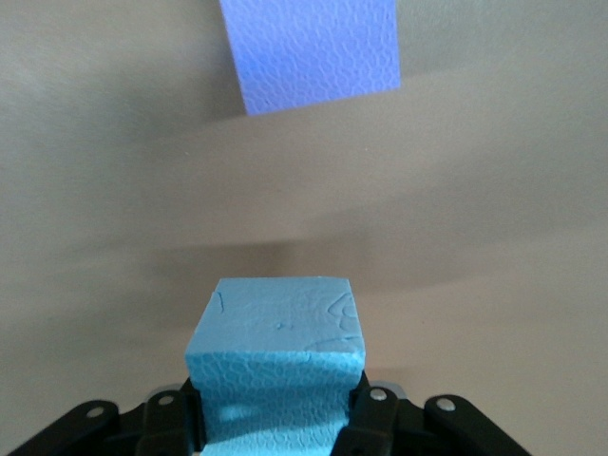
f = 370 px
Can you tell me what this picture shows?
A black gripper holds a light blue textured block above a plain greyish-beige surface, with another, more violet-blue block lying nearby.
Is it the blue block located at (275, 366) or the point at (137, 87) that's farther from the camera?
point at (137, 87)
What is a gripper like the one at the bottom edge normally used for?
Grasping and moving objects
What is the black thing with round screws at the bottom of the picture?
It is a gripper with two black jaws.
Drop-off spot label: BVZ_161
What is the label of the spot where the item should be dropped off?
BVZ_161
